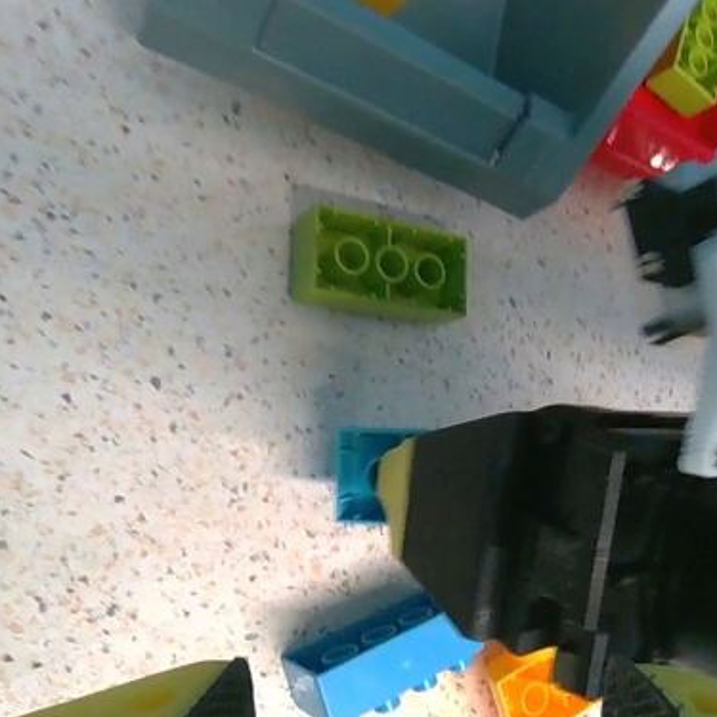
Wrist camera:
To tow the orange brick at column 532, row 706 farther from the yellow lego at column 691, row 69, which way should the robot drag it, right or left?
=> left
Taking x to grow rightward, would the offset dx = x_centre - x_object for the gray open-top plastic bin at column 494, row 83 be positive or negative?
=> negative
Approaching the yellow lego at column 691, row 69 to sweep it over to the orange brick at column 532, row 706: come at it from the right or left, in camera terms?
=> right
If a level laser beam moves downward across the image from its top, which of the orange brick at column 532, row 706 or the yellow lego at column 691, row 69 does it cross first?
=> the yellow lego
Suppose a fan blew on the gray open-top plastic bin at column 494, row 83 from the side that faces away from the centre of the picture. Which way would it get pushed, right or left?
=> left
